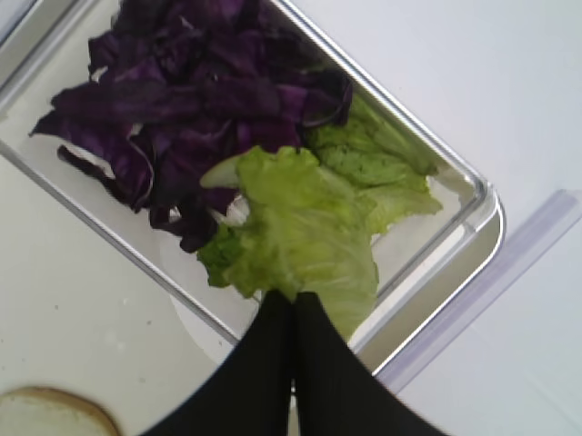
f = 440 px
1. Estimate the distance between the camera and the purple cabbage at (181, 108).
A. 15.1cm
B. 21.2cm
B
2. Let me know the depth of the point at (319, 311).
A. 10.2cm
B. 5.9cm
A
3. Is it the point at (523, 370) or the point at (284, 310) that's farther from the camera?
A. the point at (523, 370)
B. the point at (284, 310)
A
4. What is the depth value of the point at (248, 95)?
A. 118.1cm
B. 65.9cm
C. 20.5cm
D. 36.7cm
C
